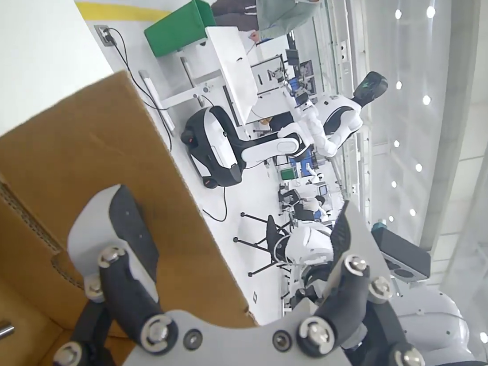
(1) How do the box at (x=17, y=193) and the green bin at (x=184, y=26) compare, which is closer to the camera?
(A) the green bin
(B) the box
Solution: B
